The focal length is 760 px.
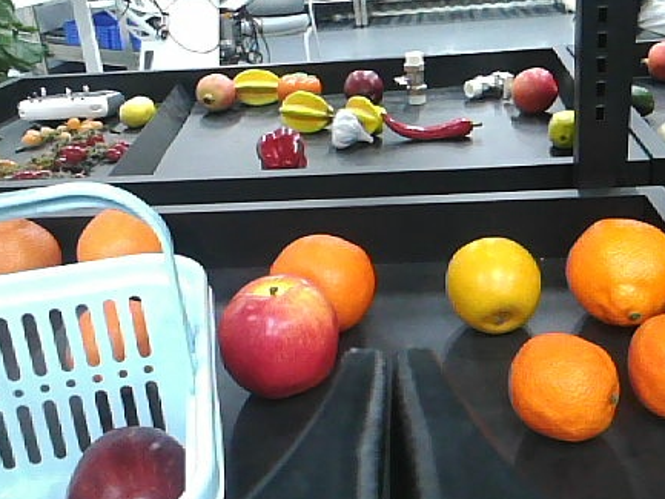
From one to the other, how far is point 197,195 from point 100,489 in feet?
1.792

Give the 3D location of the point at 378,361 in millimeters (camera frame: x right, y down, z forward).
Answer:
(7, 17, 115)

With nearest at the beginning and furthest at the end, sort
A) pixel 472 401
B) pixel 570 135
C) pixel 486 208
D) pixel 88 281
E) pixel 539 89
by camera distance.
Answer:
pixel 88 281
pixel 472 401
pixel 486 208
pixel 570 135
pixel 539 89

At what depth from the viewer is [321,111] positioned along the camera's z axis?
1301mm

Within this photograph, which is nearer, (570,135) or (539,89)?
(570,135)

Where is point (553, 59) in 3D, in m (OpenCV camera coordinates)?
(0.422, -0.364, 1.427)

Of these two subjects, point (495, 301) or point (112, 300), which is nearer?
point (112, 300)

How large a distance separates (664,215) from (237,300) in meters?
0.404

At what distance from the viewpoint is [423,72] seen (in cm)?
142.0

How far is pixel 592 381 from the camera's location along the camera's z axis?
0.500m

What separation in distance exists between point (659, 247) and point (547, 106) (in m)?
0.699

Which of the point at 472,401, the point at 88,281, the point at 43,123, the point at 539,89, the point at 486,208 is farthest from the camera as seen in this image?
the point at 43,123

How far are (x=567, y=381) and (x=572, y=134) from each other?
2.161 ft

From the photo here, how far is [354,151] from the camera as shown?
120.8cm

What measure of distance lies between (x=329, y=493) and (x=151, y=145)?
4.074 feet

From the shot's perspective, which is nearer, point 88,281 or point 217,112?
point 88,281

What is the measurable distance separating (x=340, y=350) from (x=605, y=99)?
37.0 centimetres

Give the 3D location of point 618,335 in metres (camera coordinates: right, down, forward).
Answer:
(0.244, 0.074, 0.644)

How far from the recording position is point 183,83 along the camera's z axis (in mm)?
1600

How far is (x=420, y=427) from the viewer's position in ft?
0.303

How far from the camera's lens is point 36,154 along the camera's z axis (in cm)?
135.7

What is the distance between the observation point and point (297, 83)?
56.87 inches

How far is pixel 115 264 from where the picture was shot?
1.665ft
